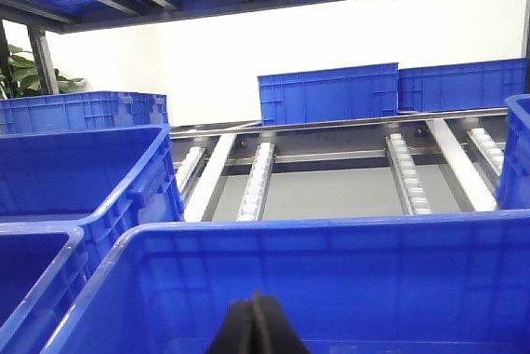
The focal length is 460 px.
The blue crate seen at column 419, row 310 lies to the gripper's right.
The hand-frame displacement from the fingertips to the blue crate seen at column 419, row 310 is 7.1 inches to the right, 8.0 inches down and 12.7 inches forward.
